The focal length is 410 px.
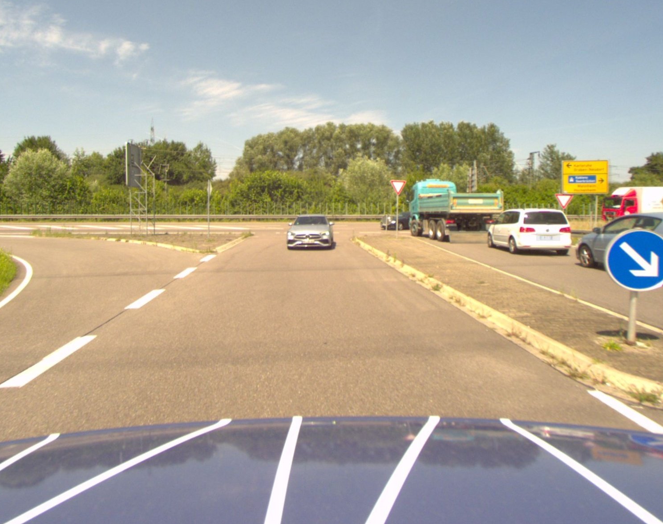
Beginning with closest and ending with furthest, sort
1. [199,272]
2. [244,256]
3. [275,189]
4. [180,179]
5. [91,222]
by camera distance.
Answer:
[199,272] < [244,256] < [91,222] < [275,189] < [180,179]

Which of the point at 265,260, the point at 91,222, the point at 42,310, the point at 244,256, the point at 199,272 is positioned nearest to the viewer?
the point at 42,310

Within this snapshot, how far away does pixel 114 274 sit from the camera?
1093cm

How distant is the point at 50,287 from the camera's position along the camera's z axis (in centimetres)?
929

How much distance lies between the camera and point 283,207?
42516mm

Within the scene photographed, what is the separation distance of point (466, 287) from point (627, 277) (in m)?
4.04

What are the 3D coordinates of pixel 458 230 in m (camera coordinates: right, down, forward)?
(6.35, -1.67, 21.10)

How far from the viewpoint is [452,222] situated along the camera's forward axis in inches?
791

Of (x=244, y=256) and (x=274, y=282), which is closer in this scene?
(x=274, y=282)

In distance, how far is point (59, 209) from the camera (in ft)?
127

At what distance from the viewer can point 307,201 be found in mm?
43179

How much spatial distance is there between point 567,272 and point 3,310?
511 inches

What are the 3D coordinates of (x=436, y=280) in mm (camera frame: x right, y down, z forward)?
(2282, 376, 9303)

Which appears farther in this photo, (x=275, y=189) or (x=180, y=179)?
(x=180, y=179)

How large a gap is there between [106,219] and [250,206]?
1481cm

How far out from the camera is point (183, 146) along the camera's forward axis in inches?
2808

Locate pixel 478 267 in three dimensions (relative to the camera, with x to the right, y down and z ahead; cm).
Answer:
(396, 9, 1158)

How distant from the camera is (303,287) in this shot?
897cm

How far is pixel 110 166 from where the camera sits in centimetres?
6713

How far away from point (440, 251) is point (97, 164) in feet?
249

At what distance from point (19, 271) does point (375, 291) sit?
10.9 m

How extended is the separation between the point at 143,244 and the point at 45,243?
6462 millimetres

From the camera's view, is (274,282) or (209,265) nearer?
(274,282)
